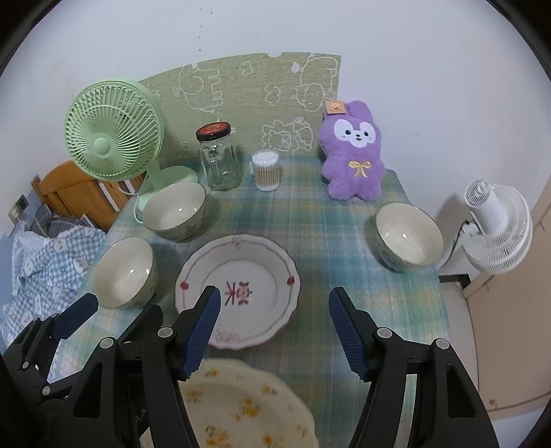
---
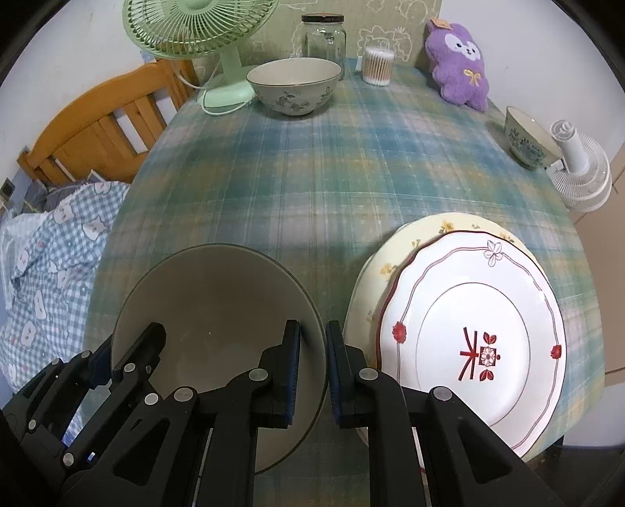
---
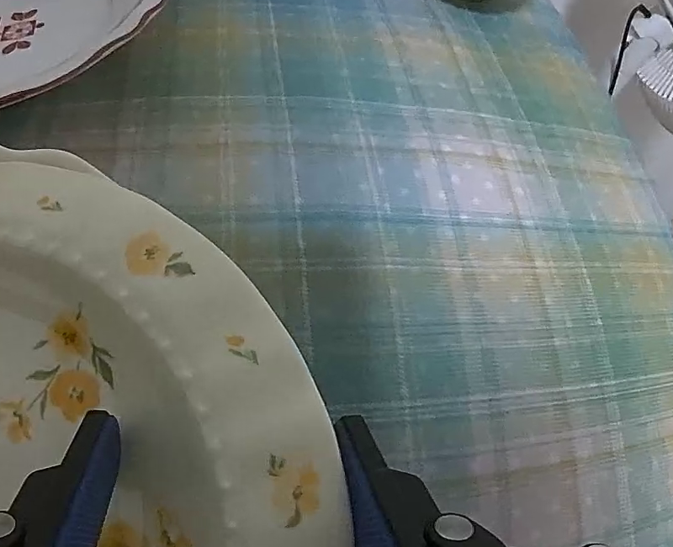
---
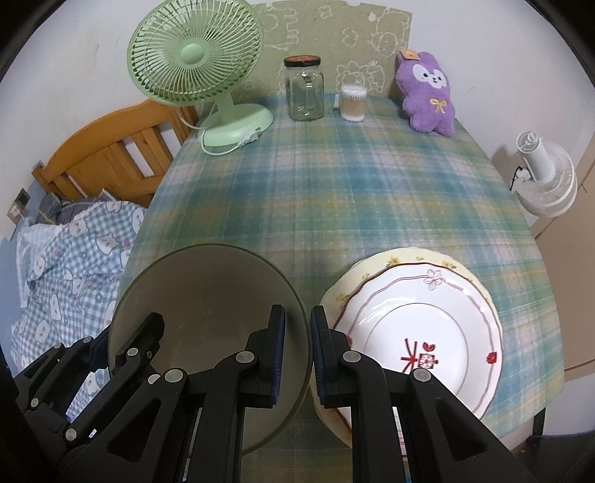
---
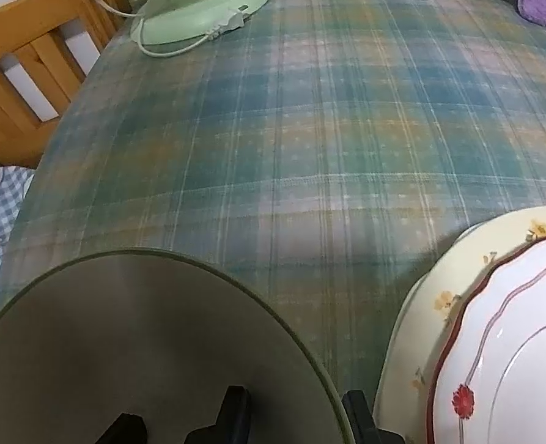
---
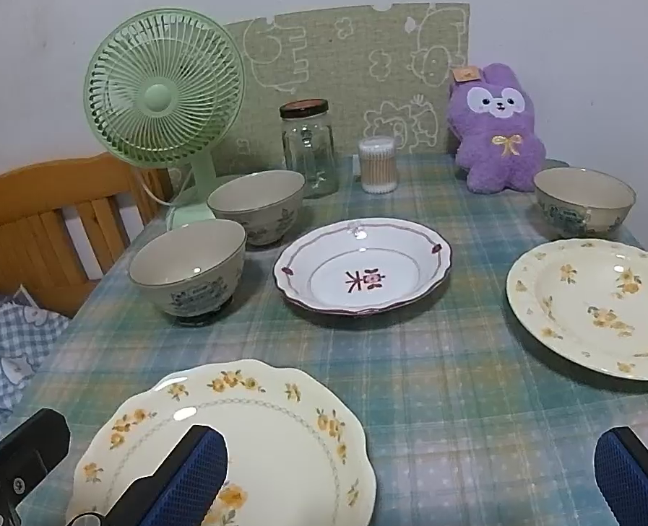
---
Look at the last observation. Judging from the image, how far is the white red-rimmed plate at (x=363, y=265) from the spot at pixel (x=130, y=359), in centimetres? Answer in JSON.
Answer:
{"answer_cm": 26.4}
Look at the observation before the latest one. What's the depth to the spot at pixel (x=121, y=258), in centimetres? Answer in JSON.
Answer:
{"answer_cm": 10.7}
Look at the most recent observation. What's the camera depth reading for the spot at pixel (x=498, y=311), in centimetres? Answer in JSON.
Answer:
{"answer_cm": 38.4}
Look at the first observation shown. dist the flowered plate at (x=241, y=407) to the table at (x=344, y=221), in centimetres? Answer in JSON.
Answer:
{"answer_cm": 34.3}
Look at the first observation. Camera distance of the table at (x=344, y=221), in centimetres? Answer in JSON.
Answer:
{"answer_cm": 38.0}
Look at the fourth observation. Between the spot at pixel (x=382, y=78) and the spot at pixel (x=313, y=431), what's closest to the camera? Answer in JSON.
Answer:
{"answer": "spot at pixel (x=313, y=431)"}
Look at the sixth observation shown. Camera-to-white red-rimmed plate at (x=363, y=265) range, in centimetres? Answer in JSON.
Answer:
{"answer_cm": 47.6}
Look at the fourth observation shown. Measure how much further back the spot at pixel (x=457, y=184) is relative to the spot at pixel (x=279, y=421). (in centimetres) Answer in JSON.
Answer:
{"answer_cm": 22.4}
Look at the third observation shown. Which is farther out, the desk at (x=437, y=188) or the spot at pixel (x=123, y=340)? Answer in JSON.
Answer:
{"answer": "desk at (x=437, y=188)"}
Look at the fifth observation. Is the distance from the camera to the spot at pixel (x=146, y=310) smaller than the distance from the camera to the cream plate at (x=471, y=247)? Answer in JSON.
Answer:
{"answer": true}
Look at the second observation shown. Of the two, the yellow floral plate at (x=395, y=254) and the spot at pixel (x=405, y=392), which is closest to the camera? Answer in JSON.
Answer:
{"answer": "spot at pixel (x=405, y=392)"}
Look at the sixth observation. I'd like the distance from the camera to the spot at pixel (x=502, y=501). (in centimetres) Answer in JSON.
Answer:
{"answer_cm": 22.9}
